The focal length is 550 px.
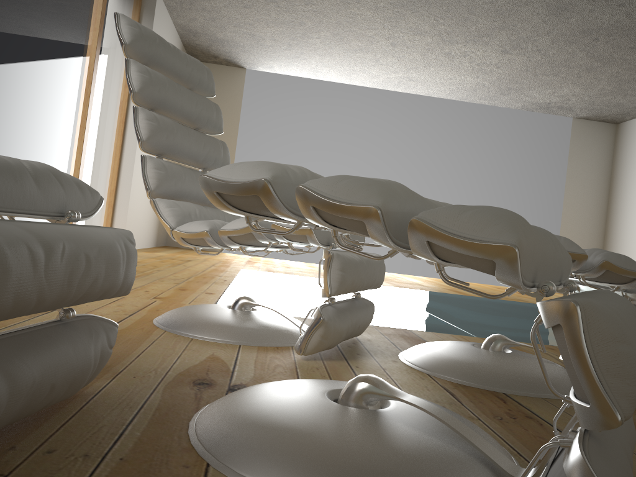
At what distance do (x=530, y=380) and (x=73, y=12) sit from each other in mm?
3559

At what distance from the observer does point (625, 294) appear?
59.2 inches

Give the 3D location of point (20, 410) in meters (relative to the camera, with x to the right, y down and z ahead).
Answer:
(-0.40, 0.25, 0.74)

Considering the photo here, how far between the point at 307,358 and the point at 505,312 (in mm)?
2510

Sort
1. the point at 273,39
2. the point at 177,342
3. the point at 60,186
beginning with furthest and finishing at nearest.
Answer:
the point at 273,39
the point at 177,342
the point at 60,186

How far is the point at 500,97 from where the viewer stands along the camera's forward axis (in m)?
7.17

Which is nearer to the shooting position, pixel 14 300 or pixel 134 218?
pixel 14 300

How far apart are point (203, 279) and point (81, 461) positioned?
8.73 ft

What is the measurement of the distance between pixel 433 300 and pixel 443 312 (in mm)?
669

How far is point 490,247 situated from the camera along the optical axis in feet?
1.88

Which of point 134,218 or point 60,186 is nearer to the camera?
point 60,186

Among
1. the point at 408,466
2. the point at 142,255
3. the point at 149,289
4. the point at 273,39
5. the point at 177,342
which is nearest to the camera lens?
the point at 408,466

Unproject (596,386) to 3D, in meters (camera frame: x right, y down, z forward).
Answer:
(0.26, 0.15, 0.51)

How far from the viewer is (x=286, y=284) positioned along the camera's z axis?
3.72 m

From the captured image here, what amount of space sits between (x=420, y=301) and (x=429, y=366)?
2.17m

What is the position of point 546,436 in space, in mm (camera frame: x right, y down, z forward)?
(445, 418, 1071)

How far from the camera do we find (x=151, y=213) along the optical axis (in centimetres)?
605

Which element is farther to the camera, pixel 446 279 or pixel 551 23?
pixel 551 23

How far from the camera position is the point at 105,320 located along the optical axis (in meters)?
1.00

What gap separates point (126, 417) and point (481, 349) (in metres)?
1.07

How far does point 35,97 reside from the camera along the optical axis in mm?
3220

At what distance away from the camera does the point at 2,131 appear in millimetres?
2892

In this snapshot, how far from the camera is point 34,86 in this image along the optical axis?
10.5 ft
